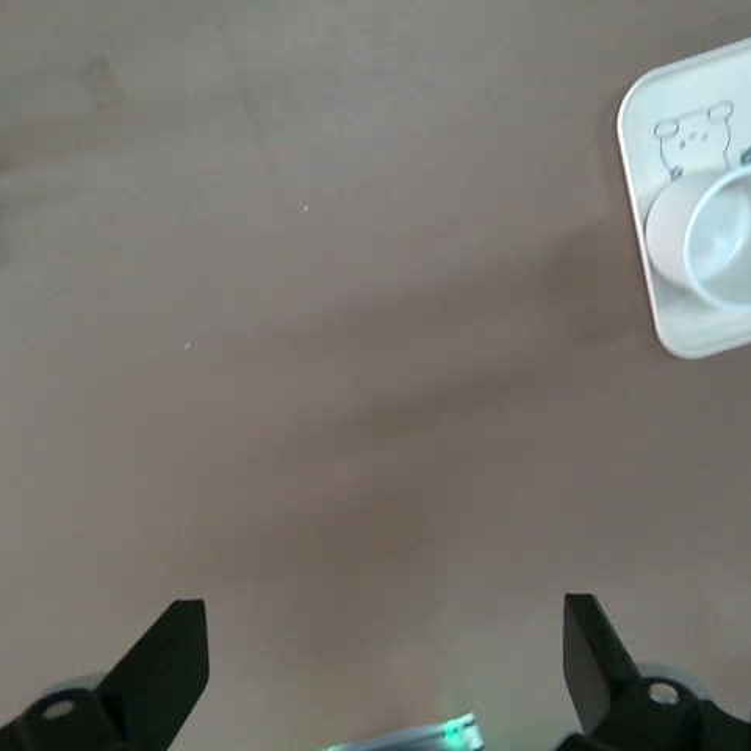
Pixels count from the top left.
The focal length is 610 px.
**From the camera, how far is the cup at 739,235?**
47.0 cm.

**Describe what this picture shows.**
A pale cup lies on its side on a white tray with a cartoon animal drawing, on a mostly bare brownish-grey surface, with black gripper fingers and part of a shiny object at the bottom edge.

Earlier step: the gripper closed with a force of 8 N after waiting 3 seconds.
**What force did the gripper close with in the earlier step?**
8 N

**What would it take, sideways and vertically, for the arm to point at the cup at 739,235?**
Right: 25.3 cm, up: 15.0 cm.

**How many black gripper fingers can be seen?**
Two

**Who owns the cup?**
I can't tell from the photo who owns it.

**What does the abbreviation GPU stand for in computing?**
Graphics processing unit

